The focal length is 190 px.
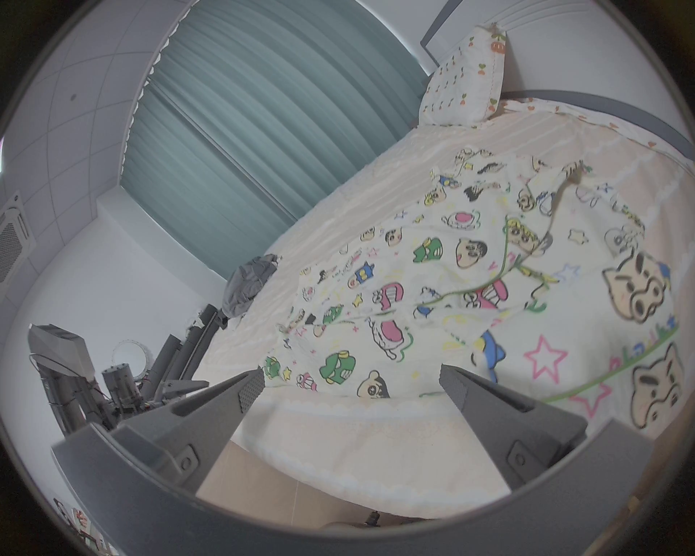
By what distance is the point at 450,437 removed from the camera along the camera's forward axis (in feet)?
0.350

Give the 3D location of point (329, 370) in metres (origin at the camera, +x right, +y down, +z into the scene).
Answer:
(-0.021, 0.116, 0.222)

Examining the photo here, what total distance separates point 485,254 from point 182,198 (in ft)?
8.761

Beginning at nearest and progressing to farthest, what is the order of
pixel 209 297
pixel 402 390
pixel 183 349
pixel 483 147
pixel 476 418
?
pixel 476 418 < pixel 402 390 < pixel 483 147 < pixel 183 349 < pixel 209 297

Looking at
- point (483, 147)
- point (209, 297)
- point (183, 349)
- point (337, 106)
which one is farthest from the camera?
point (209, 297)

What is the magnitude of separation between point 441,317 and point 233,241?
2379 mm

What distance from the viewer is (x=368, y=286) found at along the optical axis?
0.294 metres

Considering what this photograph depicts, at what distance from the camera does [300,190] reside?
1.582 metres

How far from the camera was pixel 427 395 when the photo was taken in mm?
140

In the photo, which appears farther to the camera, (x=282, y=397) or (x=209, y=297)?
(x=209, y=297)

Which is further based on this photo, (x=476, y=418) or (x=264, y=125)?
(x=264, y=125)

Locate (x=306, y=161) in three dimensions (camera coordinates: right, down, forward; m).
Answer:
(-0.345, -0.983, 1.409)

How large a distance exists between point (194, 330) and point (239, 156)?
2.122 meters

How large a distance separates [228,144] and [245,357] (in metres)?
1.823

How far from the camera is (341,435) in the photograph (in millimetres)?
167

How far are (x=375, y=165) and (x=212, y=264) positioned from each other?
2482 mm

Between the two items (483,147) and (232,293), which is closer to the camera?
(483,147)

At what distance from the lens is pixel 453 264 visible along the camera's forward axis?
207 mm

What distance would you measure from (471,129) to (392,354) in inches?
27.85

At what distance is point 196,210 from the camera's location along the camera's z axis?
1.727m

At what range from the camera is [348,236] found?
503 millimetres

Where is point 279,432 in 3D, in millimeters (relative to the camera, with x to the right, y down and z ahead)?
(-99, 227, 219)

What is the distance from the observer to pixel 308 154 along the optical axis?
1362 mm
